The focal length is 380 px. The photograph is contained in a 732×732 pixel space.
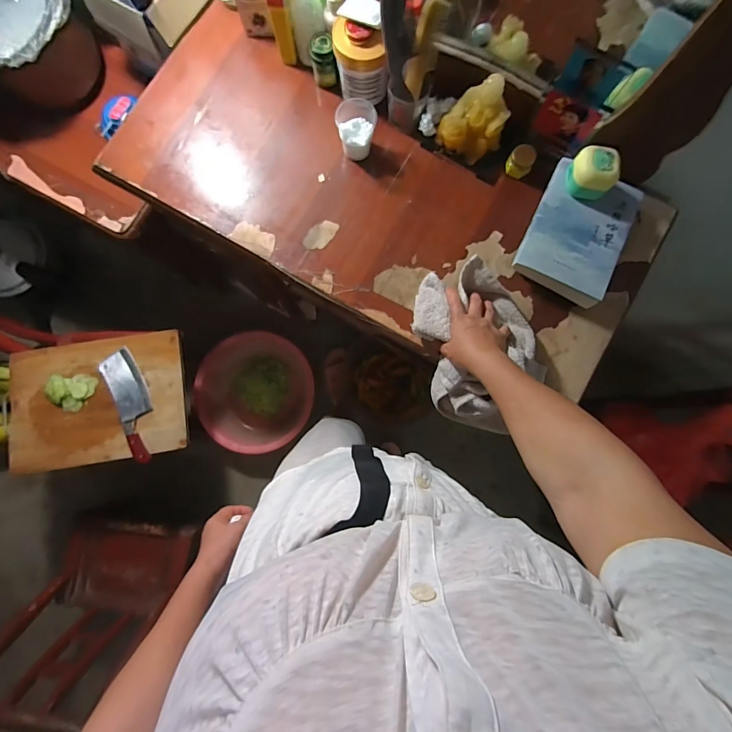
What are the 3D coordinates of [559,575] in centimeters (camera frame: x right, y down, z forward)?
(11.5, 12.4, 22.6)

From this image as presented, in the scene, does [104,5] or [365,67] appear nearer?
[365,67]

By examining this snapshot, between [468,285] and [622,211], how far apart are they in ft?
0.878

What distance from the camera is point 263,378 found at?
1.267 metres

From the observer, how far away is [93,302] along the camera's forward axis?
133.8cm

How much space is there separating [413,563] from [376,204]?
56.0cm

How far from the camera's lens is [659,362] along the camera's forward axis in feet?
3.637

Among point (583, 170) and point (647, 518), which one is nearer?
point (647, 518)

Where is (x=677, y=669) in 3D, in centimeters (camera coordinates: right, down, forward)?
(14.1, 13.7, 17.3)

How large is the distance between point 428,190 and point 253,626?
643mm

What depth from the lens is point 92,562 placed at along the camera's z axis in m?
1.015

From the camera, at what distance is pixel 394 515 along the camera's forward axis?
0.337 metres

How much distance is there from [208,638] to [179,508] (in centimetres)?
116.5

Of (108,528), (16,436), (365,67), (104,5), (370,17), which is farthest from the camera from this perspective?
(108,528)

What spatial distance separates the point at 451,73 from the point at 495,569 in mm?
820

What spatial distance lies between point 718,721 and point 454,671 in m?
0.103

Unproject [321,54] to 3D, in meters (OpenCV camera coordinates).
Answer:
(-0.070, -0.498, 0.610)

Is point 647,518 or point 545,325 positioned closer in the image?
point 647,518

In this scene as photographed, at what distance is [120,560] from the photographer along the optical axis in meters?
1.035

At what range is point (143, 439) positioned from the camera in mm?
865

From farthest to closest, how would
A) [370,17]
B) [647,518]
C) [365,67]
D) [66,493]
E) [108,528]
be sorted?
[66,493] > [108,528] > [365,67] > [370,17] > [647,518]

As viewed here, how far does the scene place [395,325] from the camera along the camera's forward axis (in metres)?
0.621

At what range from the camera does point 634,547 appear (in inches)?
9.54
